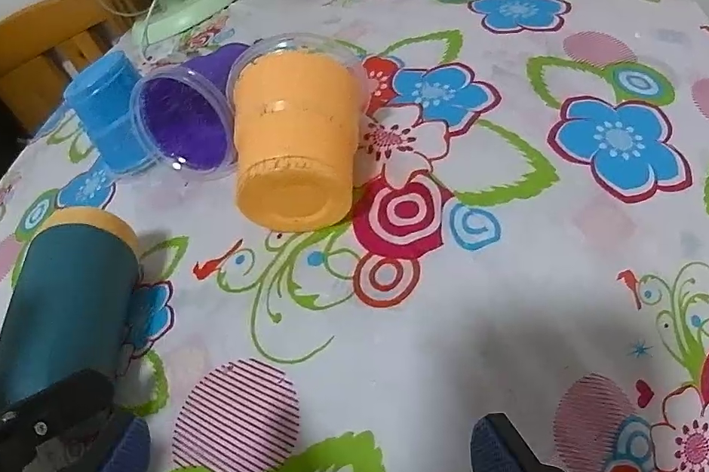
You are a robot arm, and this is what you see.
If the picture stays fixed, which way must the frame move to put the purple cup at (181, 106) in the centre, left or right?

Left.

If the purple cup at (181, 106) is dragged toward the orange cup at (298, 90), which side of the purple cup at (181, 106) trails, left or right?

Left.

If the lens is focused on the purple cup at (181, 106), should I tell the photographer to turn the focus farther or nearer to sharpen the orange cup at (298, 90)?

Nearer.

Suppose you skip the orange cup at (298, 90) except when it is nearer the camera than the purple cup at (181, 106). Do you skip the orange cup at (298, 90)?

No.

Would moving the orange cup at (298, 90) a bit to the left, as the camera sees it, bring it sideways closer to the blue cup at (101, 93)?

Yes.

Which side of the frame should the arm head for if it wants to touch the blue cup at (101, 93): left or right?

Left.

